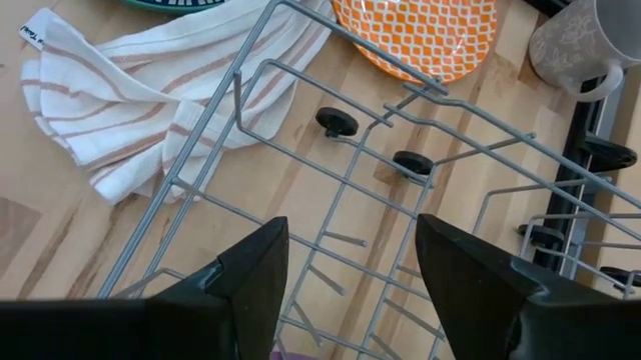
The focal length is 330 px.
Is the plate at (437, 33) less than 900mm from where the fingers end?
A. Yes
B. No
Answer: A
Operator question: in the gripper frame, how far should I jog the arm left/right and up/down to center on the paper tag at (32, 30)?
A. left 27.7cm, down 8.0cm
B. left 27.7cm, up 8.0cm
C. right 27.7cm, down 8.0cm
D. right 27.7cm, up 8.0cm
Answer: B
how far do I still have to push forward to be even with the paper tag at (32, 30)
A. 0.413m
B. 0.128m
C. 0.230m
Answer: C
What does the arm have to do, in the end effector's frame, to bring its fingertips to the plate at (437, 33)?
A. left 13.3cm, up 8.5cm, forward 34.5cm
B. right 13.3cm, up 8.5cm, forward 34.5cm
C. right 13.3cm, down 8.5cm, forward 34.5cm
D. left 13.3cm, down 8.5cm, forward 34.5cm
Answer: B
